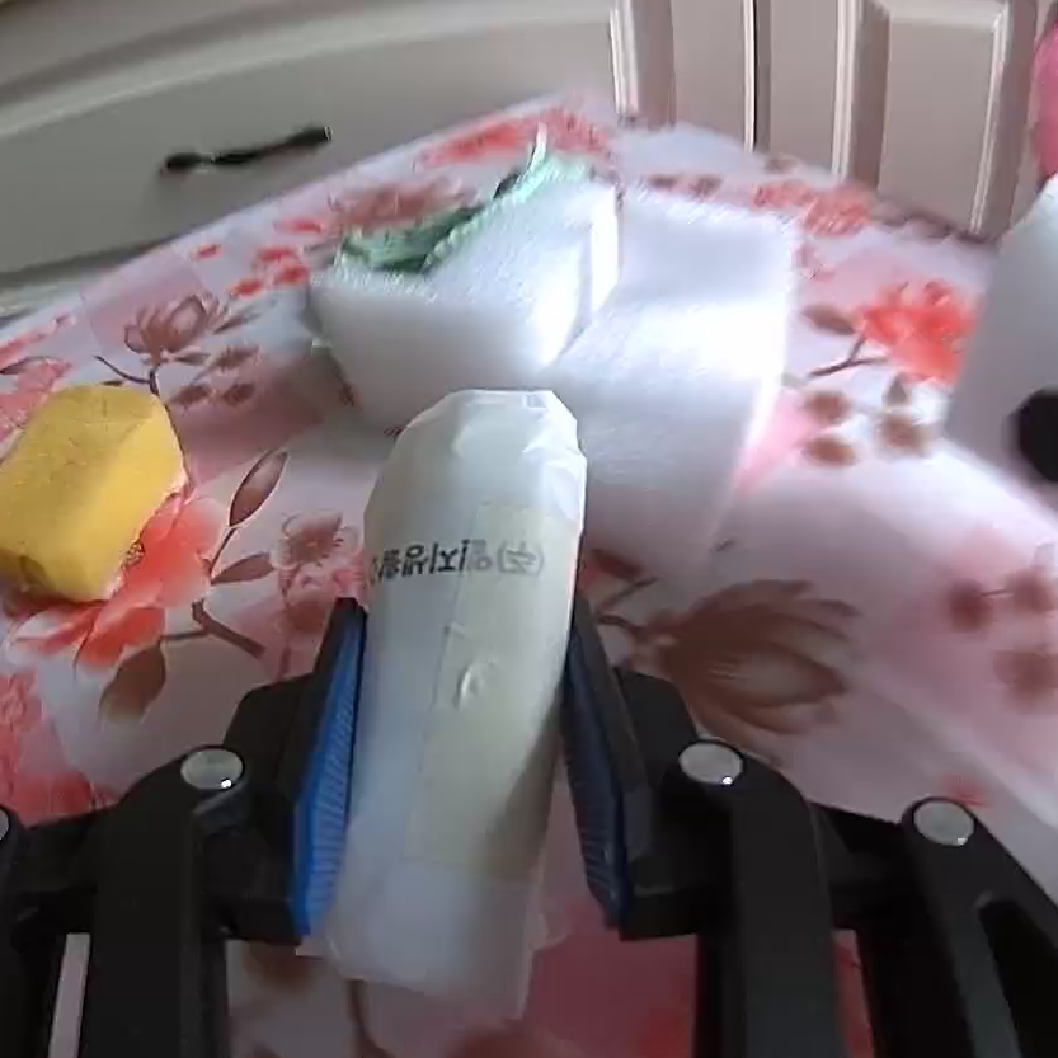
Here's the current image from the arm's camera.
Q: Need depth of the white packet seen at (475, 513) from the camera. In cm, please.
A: 11.2 cm
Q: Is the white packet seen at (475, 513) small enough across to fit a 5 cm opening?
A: yes
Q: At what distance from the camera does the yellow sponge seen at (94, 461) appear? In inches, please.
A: 8.0 in
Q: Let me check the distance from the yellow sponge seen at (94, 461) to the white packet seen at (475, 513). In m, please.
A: 0.138 m
